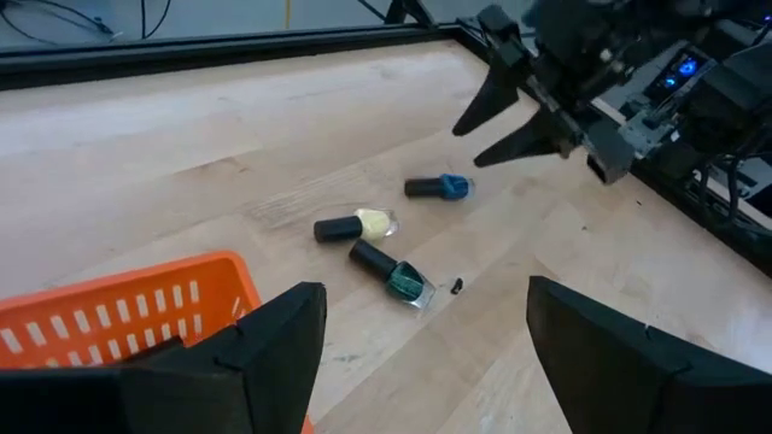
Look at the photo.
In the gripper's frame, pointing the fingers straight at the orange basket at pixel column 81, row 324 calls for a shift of 13.5 cm left and 3.8 cm down.
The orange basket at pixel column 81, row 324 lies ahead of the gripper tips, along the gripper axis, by 3.6 cm.
